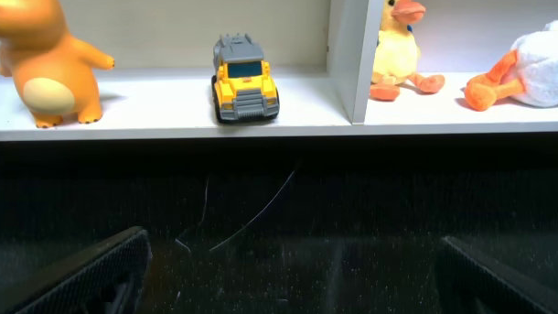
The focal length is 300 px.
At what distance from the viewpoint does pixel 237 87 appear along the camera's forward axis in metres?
0.262

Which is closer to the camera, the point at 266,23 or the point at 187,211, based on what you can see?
the point at 187,211

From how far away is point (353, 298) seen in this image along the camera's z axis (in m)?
0.239

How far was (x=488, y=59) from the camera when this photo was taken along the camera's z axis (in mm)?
418

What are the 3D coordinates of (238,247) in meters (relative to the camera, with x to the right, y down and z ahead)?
(-0.039, 0.087, 0.284)

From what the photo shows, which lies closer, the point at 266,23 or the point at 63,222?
the point at 63,222

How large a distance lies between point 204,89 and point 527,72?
1.176 ft

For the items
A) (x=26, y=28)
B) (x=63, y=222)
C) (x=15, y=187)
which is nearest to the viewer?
(x=26, y=28)

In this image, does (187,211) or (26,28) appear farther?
(187,211)

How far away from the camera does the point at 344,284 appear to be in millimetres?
250

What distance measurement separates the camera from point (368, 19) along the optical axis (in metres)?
0.249

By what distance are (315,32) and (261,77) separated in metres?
0.199

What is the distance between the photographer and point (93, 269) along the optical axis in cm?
7.2

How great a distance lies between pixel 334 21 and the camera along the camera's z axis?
14.73 inches

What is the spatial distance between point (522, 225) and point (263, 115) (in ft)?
0.947

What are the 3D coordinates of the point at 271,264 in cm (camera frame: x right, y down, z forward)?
(-0.7, 9.7, 26.8)

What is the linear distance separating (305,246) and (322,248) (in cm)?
1.6

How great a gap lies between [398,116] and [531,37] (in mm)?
162

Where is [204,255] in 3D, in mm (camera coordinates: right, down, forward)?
(-70, 92, 275)

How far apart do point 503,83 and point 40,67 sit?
47.3 centimetres

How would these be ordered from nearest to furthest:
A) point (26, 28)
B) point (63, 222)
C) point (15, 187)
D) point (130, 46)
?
point (26, 28) < point (63, 222) < point (15, 187) < point (130, 46)

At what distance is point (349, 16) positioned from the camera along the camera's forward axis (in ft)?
0.994

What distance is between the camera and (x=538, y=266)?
264 millimetres
